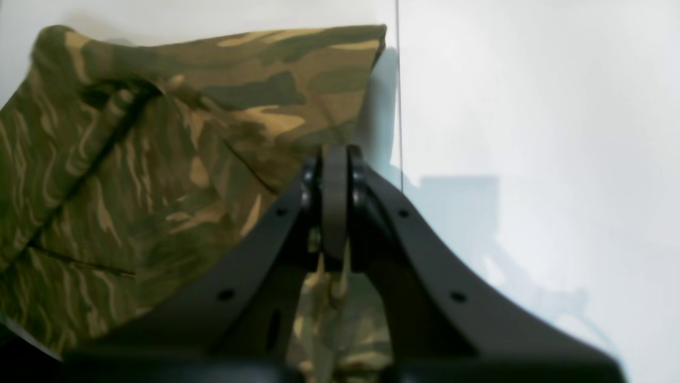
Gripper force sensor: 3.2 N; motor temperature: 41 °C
<question>If you measured from the camera, how much farther would point (592, 97) be than point (264, 288)?</question>
<answer>0.078 metres</answer>
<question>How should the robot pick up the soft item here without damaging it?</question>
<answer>Pinch an edge or fold and lift gently.</answer>
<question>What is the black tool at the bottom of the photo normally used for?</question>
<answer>Grasping and holding objects.</answer>
<question>Which one is deeper in the image, the t-shirt at pixel (160, 160) or point (518, 26)?</question>
<answer>The t-shirt at pixel (160, 160)</answer>
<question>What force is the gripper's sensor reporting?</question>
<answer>3.2 N</answer>
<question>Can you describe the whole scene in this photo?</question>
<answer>A rumpled piece of camouflage-patterned fabric in greens and browns lies on a white surface. A black gripper reaches in from the bottom of the view, over the fabric. The right side of the surface is mostly bare, apart from soft shadows and reflections.</answer>
